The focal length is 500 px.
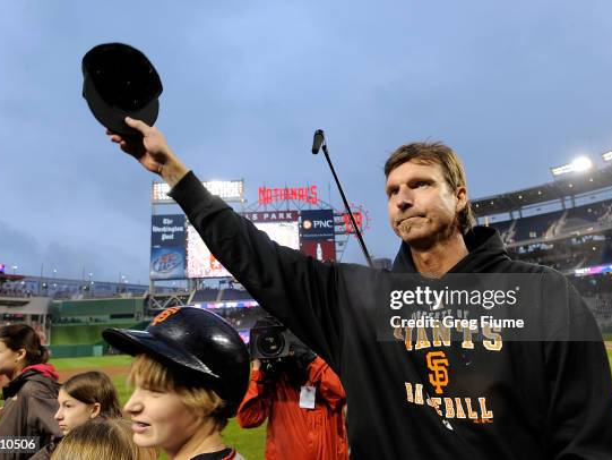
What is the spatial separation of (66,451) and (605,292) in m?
42.1

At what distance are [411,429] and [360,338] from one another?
342mm

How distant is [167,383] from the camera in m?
2.08

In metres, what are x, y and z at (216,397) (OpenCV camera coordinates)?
(-0.38, 0.71, 2.13)

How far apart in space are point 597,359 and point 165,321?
5.67 feet

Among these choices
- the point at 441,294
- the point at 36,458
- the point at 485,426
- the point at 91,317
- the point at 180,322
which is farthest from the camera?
the point at 91,317

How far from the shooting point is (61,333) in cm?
5683

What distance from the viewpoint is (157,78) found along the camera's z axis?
1711mm

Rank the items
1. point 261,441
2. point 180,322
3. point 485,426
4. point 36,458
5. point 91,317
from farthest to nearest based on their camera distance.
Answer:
point 91,317
point 261,441
point 36,458
point 180,322
point 485,426

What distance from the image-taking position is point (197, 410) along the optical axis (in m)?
2.08

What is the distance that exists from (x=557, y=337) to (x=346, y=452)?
133 inches

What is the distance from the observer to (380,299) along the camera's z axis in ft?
5.98

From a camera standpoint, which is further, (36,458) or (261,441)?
(261,441)

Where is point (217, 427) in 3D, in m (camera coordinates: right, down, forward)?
(-0.37, 0.84, 2.13)

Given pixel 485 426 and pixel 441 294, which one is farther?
pixel 441 294

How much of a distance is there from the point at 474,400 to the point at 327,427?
309 centimetres

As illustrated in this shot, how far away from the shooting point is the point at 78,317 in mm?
59786

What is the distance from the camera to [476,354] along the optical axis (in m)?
1.60

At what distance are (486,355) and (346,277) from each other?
567 mm

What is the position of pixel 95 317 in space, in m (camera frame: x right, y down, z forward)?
(-24.48, 10.21, 58.59)

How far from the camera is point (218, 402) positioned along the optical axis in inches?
83.5

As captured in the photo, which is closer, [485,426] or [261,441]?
[485,426]

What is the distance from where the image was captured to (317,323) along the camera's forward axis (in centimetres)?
185
